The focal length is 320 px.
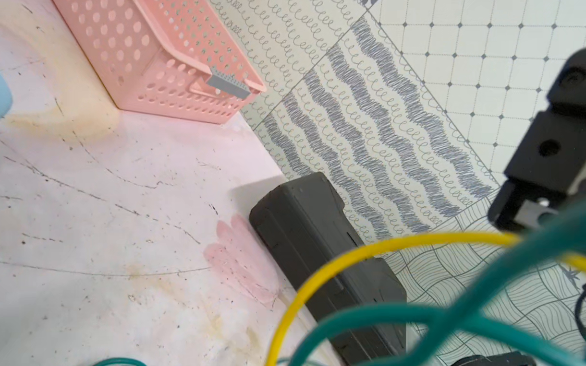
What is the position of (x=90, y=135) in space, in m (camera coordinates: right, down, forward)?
(-0.171, -0.037, 0.268)

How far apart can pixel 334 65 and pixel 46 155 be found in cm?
49.0

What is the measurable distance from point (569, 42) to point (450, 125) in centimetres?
17.6

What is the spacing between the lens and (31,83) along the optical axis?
0.827 feet

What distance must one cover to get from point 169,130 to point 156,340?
0.23 m

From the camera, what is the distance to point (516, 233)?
137mm

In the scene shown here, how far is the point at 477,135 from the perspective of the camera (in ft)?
1.82

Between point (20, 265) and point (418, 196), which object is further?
point (418, 196)

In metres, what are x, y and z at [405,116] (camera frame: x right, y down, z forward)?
(0.192, -0.105, 0.584)

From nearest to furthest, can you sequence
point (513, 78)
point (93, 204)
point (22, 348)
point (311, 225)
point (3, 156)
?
point (22, 348) → point (3, 156) → point (93, 204) → point (311, 225) → point (513, 78)

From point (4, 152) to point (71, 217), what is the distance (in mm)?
55

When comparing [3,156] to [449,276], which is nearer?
[3,156]

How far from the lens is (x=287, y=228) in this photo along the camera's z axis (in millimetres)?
364

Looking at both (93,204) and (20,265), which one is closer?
(20,265)

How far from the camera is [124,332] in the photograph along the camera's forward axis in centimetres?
19.0

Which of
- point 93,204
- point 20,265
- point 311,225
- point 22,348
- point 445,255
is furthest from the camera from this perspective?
point 445,255

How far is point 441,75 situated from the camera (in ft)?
1.83

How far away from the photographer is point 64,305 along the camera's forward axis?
0.565 feet

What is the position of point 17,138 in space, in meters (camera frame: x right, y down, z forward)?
(-0.188, -0.028, 0.213)

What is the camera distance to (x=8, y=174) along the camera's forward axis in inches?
7.63

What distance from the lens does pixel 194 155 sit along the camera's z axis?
1.248 feet

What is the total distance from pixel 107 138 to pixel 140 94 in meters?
0.06

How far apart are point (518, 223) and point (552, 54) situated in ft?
1.66
